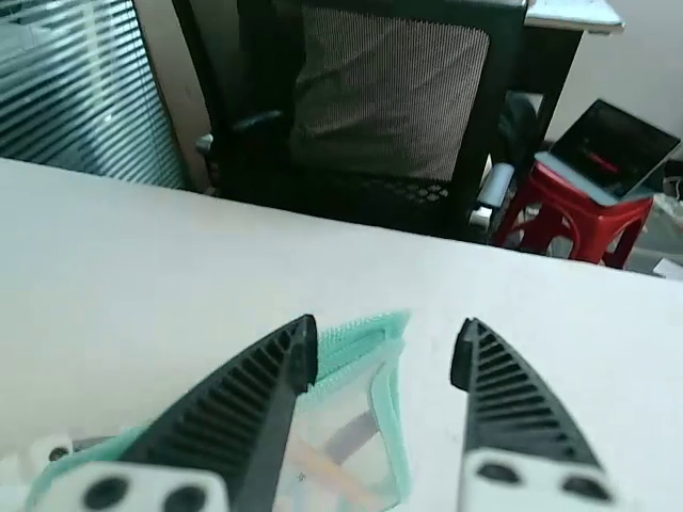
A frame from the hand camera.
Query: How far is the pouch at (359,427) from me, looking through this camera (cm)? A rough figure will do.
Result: Roughly 36 cm.
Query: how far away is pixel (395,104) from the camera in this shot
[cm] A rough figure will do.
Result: Roughly 71 cm.
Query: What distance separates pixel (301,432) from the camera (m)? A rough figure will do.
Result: Roughly 0.36 m.
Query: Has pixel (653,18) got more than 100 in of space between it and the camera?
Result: No.
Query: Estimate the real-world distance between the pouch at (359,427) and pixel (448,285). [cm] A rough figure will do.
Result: Roughly 18 cm.
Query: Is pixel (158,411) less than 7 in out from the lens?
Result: No.
